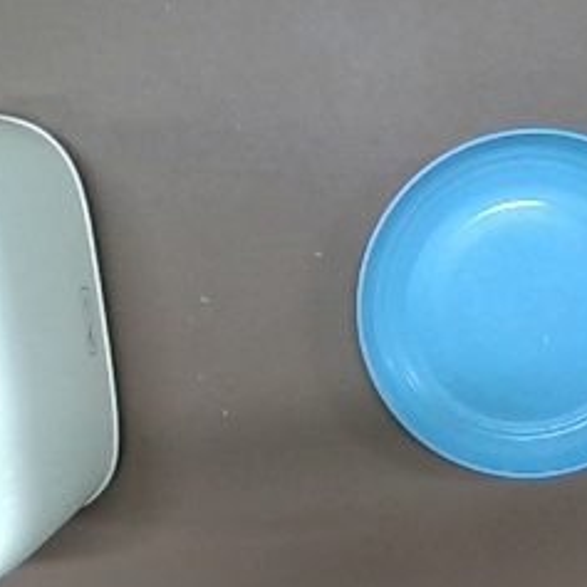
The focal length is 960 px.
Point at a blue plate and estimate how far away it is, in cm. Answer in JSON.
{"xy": [531, 286], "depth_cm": 56.2}
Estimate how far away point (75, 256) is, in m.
0.517
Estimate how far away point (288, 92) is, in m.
0.545
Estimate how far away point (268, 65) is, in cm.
54.1
